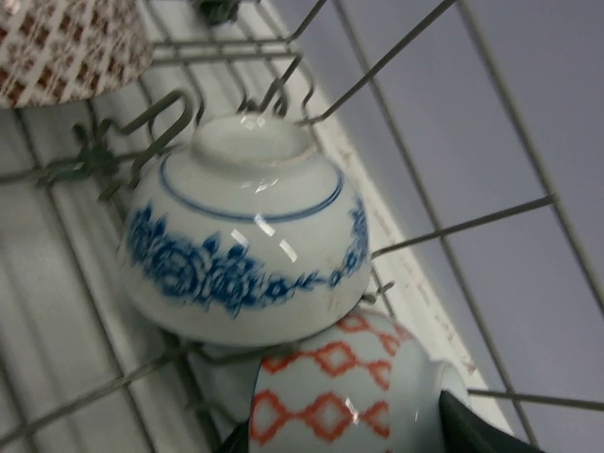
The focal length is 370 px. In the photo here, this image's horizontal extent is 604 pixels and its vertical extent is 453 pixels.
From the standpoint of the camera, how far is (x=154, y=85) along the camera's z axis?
7.33 inches

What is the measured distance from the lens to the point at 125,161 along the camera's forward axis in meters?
0.174

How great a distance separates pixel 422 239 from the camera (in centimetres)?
29.3

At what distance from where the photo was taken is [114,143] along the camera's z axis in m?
0.173

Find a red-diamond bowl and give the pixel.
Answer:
[344,397]

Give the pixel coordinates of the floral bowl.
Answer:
(246, 237)
